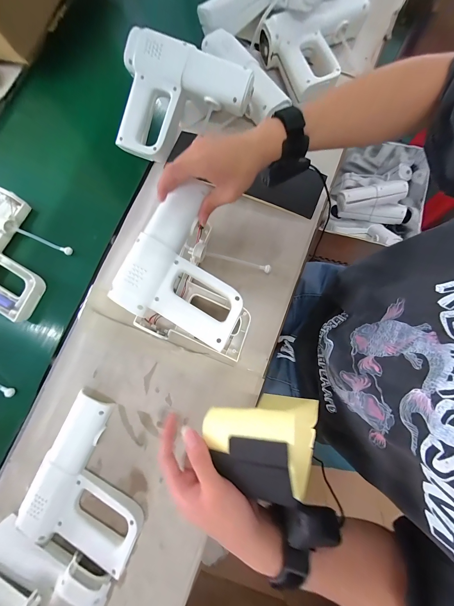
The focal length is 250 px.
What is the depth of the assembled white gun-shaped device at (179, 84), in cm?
45.3
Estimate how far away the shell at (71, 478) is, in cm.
37.8
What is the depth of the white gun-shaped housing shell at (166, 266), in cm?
34.5
